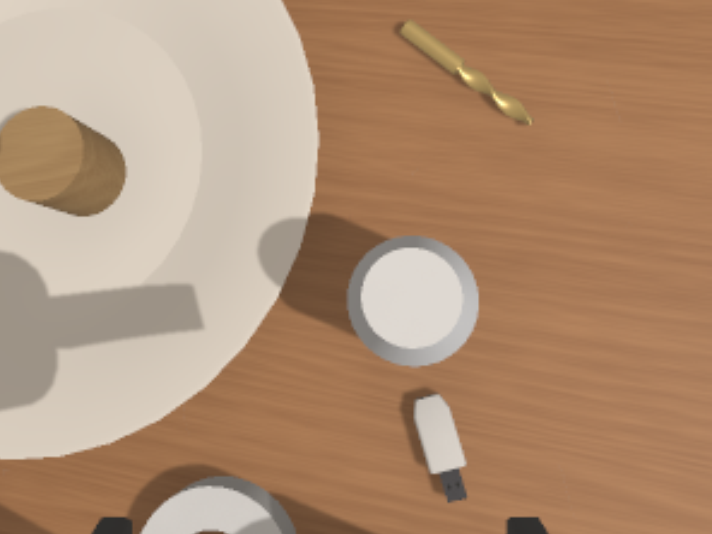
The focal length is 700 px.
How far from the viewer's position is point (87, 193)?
28.9cm

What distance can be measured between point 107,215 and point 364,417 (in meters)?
0.146

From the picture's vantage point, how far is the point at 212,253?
302mm

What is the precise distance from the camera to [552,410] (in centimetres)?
29.6

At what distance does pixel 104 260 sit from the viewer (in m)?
0.312

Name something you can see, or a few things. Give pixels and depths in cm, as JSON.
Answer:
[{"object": "plate", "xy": [1, 275], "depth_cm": 31.6}, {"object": "bottle", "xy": [412, 301], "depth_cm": 21.4}, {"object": "plug", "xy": [441, 443], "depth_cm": 28.9}, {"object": "cylinder", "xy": [58, 162], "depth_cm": 27.3}]

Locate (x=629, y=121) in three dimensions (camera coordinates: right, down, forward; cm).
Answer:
(11.3, -6.2, 30.2)

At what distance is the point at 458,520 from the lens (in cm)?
29.6

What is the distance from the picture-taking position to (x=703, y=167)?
29.8 centimetres

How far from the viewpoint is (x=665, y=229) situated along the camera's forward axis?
11.72 inches

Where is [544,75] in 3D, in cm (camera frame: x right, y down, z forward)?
(8.1, -8.3, 30.6)

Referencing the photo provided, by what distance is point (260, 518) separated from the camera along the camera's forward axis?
0.931ft

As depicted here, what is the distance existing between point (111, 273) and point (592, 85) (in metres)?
0.226
